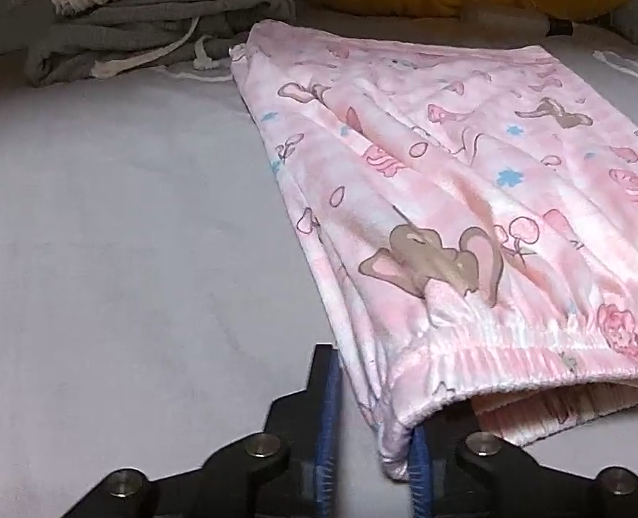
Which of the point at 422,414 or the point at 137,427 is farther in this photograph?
the point at 137,427

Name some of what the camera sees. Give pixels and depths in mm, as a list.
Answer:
- bed (68, 208): 189 mm

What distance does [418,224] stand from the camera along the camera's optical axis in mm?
135

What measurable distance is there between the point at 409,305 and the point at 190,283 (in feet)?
0.258

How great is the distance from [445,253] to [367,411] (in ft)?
0.158

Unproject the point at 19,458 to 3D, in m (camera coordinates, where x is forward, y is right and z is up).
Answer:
(0.098, -0.086, -0.057)

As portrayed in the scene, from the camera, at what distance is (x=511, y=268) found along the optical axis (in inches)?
4.64

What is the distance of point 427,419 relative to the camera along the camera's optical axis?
0.292 ft

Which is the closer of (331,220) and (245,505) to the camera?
(245,505)

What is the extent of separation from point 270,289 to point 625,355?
0.112 m

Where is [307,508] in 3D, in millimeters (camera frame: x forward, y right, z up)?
(68, -3, -42)

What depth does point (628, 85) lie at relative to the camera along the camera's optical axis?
34.5 cm

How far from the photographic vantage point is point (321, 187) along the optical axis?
170 mm

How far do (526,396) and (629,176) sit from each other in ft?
0.443

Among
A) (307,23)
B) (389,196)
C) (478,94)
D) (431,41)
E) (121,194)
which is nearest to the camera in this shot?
(389,196)

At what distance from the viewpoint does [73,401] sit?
0.115m

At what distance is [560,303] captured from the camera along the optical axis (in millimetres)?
110

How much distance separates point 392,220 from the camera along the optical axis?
13.8 cm
